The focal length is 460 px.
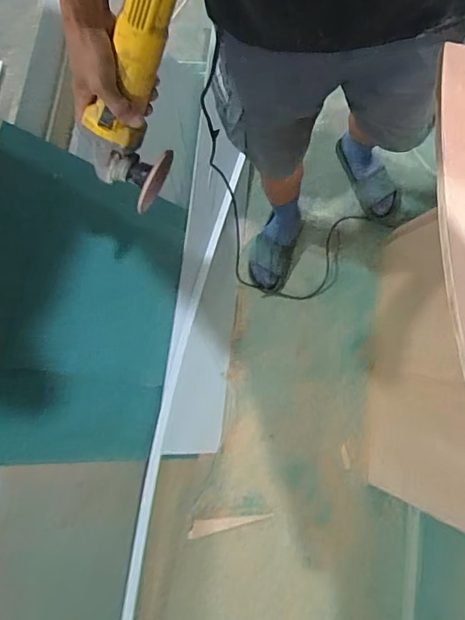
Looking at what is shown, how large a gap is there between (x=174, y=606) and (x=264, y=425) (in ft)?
1.435

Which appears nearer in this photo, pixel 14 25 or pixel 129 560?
pixel 129 560

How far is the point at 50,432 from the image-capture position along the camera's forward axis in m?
0.933

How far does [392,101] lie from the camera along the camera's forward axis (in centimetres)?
66.2

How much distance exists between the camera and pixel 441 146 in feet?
1.427

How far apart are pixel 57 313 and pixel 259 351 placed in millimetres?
544

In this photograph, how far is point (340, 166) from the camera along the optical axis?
1285 mm

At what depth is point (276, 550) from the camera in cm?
116.6

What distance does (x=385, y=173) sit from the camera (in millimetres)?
1261

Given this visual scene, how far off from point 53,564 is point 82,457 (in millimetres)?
189

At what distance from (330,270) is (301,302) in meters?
0.119

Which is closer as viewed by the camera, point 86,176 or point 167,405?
point 86,176

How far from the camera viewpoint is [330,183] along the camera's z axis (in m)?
1.291

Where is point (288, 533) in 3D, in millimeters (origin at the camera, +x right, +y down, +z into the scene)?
(132, 514, 1170)

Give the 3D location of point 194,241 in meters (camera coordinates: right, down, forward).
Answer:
(-0.097, -0.179, 1.158)

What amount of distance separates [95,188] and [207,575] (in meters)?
0.923

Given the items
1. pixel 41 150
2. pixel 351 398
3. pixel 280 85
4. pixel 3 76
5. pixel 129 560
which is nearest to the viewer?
pixel 280 85

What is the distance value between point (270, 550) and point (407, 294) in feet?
2.243

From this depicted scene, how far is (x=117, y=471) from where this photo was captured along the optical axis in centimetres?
106.4

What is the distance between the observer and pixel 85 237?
0.975m

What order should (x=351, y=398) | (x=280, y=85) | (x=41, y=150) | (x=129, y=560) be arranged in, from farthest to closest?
(x=351, y=398), (x=129, y=560), (x=41, y=150), (x=280, y=85)

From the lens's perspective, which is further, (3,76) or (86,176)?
(3,76)

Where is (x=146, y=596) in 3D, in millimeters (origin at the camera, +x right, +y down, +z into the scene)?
(-195, 630, 1132)
